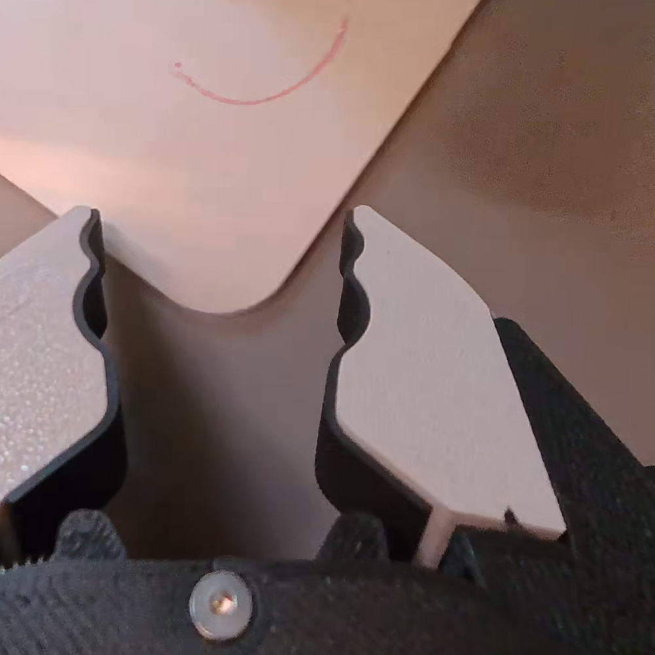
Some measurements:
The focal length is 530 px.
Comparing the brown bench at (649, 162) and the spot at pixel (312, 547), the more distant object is the brown bench at (649, 162).
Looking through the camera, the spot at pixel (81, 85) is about 14.0cm away.
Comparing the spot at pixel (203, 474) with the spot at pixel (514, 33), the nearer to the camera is the spot at pixel (203, 474).
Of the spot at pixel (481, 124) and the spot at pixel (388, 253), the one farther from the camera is the spot at pixel (481, 124).
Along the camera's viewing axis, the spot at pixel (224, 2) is 14.9cm out.
